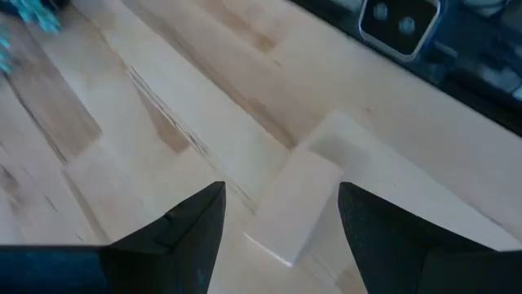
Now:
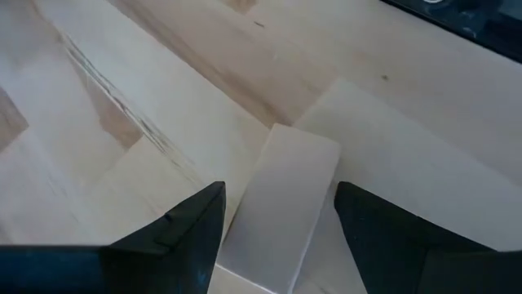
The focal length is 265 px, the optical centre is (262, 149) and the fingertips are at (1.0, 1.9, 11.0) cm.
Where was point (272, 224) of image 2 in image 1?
[285, 213]
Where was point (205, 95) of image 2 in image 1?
[237, 118]
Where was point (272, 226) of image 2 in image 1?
[285, 215]
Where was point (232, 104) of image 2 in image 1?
[257, 126]
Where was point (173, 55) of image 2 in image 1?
[212, 85]
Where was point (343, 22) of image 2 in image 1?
[341, 66]
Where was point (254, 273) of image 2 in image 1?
[272, 245]
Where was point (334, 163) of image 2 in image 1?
[336, 182]
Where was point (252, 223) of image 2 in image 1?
[269, 213]
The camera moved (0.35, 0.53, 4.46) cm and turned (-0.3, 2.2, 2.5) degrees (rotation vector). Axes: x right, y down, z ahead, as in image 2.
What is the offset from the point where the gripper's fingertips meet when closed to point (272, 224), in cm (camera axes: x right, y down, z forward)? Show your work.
Match in image 1: (285, 213)
Lens distortion: small
Without the rotation = (285, 213) rotated by (0.3, -2.2, -2.5) degrees = (277, 211)
Disparity in y = 211 - 224 = -13 px
Pixels from centre = 211 - 149 = 62 px
Depth = (focal length × move down - pixels from centre × move ahead) / disparity = (265 × 0.53 - 62 × 4.46) / (-13) = (140.45 - 276.52) / (-13) = -136.07 / (-13) = 10.5 cm
Right of the camera = (x - centre x) × depth / focal length = (272 - 262) × 10.5 / 265 = 0.4 cm
Down from the camera = (y - centre y) × depth / focal length = (224 - 149) × 10.5 / 265 = 3.0 cm
Offset = (right, down, depth) - fingertips = (0.4, 3.0, 10.5) - (1.0, 1.9, 11.0) = (-0.6, 1.1, -0.5) cm
Would the fingertips close on that exact spot? yes
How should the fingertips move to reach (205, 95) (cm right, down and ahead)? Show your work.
Match in image 1: (237, 118)
Lens distortion: small
Without the rotation = (237, 118) rotated by (0.3, -2.2, -2.5) degrees = (225, 118)
Disparity in y = 118 - 95 = 23 px
Pixels from centre = 118 - 149 = -31 px
Depth = (focal length × move down - pixels from centre × move ahead) / disparity = (265 × 0.53 - (-31) × 4.46) / 23 = (140.45 - (-138.26)) / 23 = 278.71 / 23 = 12.1 cm
Right of the camera = (x - centre x) × depth / focal length = (205 - 262) × 12.1 / 265 = -2.6 cm
Down from the camera = (y - centre y) × depth / focal length = (95 - 149) × 12.1 / 265 = -2.5 cm
Offset = (right, down, depth) - fingertips = (-2.6, -2.5, 12.1) - (1.0, 1.9, 11.0) = (-3.6, -4.4, 1.1) cm
Would the fingertips close on that exact spot? no
